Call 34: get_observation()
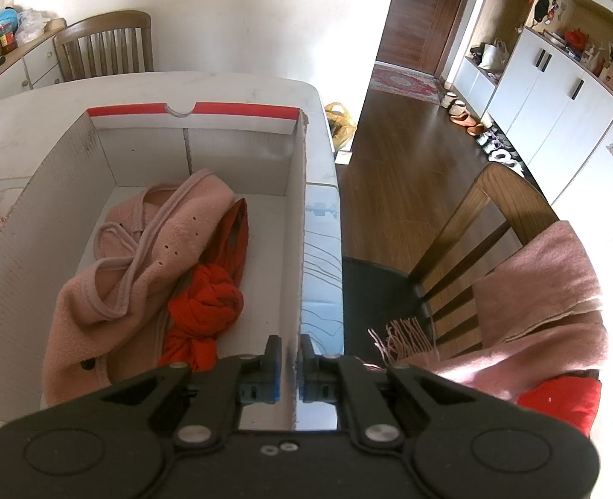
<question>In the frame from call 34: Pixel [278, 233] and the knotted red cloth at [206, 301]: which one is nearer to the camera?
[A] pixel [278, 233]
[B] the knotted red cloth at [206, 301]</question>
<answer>[B]</answer>
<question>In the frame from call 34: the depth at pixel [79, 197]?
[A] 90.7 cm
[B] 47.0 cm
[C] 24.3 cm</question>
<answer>[C]</answer>
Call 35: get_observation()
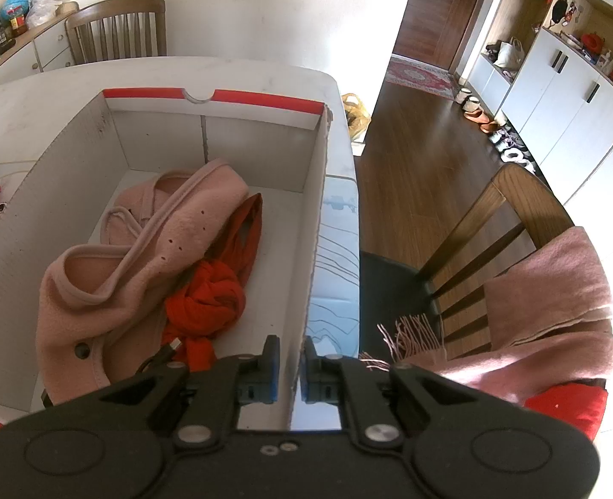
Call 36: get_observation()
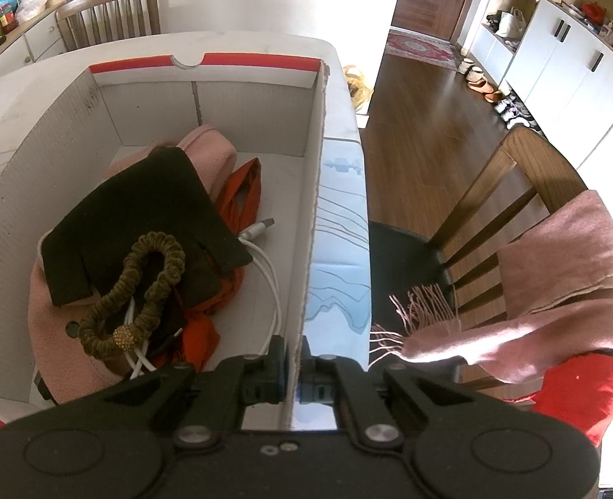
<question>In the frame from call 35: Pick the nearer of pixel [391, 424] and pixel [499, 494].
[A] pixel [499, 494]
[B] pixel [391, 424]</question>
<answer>[A]</answer>
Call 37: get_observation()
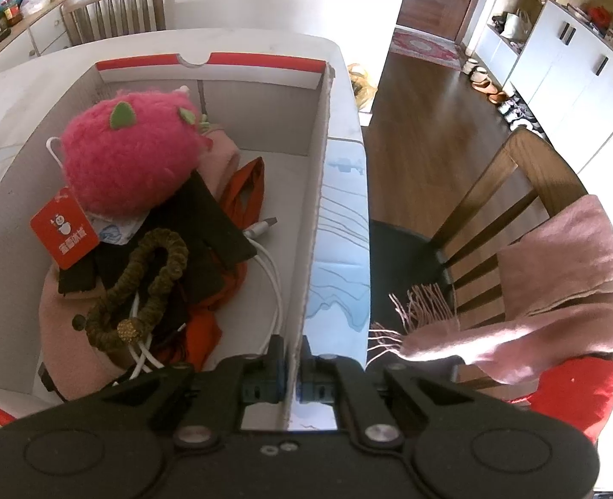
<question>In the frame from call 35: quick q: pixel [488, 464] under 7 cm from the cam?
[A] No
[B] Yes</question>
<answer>[B]</answer>
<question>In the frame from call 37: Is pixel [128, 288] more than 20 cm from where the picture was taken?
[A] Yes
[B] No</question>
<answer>[B]</answer>
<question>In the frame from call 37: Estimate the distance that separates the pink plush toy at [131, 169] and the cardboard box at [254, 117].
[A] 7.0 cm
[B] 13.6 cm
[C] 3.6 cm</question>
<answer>[B]</answer>
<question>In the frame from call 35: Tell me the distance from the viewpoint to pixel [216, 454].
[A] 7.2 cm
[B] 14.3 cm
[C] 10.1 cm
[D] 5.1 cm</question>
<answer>[D]</answer>
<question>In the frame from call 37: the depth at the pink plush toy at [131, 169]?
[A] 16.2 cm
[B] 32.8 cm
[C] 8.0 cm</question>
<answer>[A]</answer>
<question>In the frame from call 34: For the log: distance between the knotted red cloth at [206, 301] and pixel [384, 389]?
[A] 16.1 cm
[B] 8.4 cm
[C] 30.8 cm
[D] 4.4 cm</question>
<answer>[A]</answer>
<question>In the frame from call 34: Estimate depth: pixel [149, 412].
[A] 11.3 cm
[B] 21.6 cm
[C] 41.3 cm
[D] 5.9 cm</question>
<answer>[D]</answer>
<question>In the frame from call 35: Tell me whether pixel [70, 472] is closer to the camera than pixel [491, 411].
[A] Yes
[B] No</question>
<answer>[A]</answer>
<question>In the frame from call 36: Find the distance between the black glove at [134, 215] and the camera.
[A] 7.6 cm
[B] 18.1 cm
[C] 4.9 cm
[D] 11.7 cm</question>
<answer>[B]</answer>
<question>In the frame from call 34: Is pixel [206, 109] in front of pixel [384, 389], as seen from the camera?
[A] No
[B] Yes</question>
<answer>[A]</answer>
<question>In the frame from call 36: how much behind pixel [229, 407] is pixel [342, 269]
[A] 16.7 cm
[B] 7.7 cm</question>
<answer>[A]</answer>
